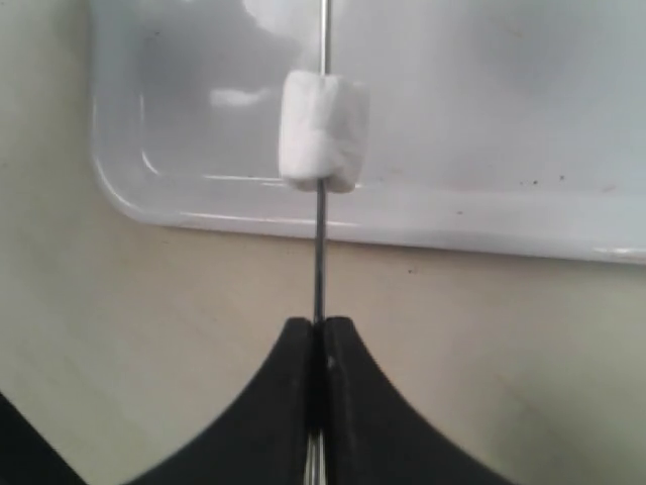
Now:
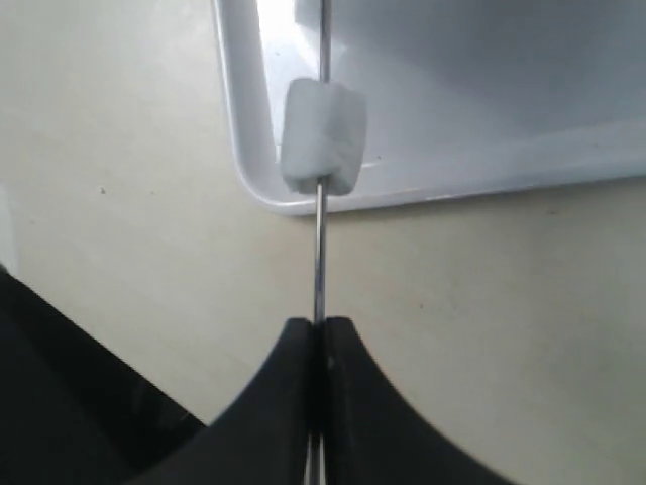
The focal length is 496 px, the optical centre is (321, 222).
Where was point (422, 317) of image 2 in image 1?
hidden
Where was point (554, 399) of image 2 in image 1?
hidden
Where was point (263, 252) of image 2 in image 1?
[119, 256]
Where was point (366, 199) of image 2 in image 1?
[228, 220]
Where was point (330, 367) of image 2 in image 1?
on the gripper
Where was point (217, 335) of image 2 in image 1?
[61, 340]
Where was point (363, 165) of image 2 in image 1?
[233, 180]
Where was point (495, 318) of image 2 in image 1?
hidden
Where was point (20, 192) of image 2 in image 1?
out of view
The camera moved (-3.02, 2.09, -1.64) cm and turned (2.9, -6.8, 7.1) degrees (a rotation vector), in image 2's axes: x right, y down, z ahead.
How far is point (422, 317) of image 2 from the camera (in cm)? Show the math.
Same point in image 1: hidden, so can't triangulate
Depth by eye ≈ 20.4 cm
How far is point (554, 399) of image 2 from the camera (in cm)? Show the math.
Same point in image 1: hidden, so can't triangulate
Depth by eye ≈ 18.2 cm
